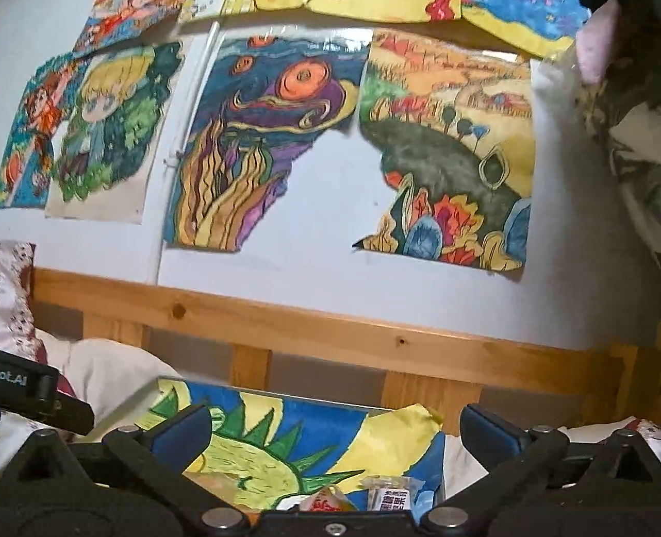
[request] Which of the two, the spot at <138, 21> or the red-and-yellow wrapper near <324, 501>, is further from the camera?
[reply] the spot at <138, 21>
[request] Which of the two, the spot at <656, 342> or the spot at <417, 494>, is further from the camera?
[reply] the spot at <656, 342>
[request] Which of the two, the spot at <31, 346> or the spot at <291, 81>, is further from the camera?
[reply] the spot at <291, 81>
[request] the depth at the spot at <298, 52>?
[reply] 55.2 cm
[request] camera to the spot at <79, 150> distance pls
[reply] 59.5 cm
